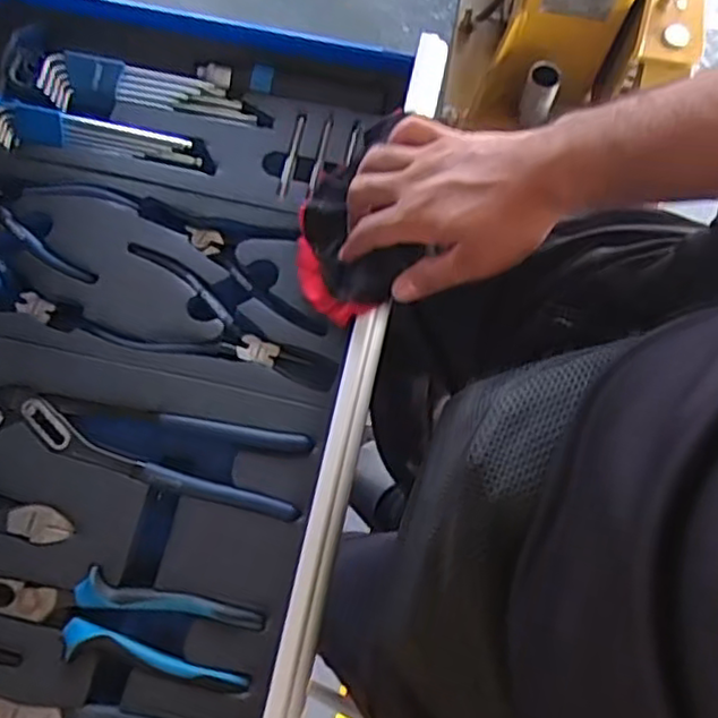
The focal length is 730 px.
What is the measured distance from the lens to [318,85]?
604 millimetres

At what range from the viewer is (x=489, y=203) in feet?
1.44

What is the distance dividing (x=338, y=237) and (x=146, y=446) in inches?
8.14

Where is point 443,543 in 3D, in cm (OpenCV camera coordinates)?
(4.1, 9.0, 35.5)

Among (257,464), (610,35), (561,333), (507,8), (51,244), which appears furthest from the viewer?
(507,8)

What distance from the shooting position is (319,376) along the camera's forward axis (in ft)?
1.74

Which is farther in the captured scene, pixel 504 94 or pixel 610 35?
pixel 504 94

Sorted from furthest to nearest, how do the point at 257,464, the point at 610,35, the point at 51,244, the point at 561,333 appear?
the point at 610,35
the point at 51,244
the point at 257,464
the point at 561,333

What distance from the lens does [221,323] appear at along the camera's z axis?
1.776 feet

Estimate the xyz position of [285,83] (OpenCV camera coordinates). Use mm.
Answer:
(-61, -229, 606)

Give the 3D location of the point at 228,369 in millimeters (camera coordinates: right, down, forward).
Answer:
(-95, 8, 530)

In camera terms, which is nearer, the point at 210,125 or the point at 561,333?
the point at 561,333

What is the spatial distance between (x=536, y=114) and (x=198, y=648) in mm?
1170

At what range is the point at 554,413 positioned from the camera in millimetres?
363

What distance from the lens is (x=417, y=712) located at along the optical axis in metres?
0.41

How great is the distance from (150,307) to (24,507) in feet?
0.54

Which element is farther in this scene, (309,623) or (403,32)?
(403,32)

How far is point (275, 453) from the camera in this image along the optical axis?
1.674ft

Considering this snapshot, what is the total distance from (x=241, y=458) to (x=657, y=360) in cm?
28.5

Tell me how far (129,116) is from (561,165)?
0.36 meters

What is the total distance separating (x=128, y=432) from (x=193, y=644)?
0.15 metres

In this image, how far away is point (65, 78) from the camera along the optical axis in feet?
2.00

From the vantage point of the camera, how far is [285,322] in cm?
54.0
